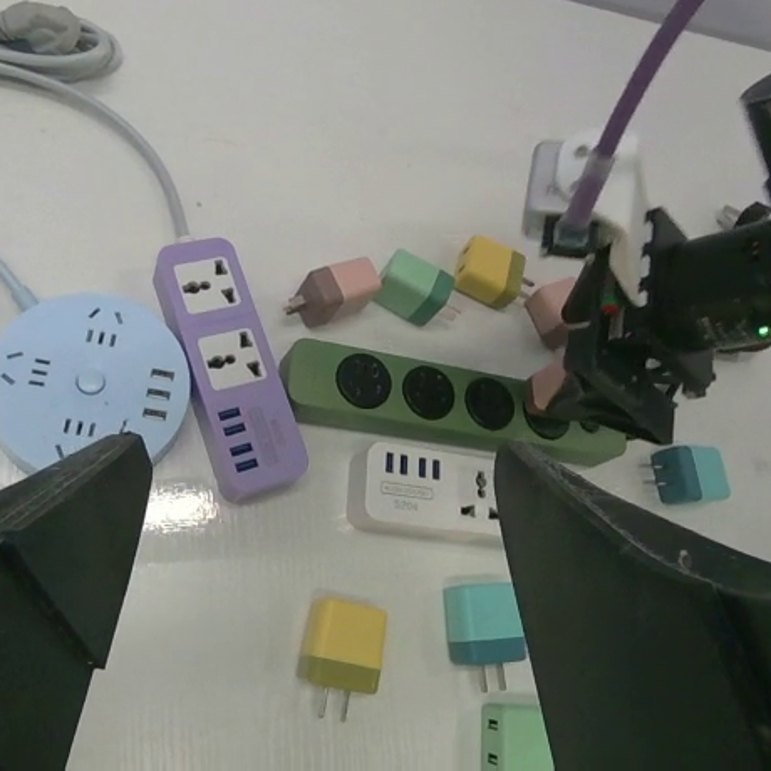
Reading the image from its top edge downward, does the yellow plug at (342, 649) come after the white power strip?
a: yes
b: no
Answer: a: yes
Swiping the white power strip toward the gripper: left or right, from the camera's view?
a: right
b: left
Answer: b: left
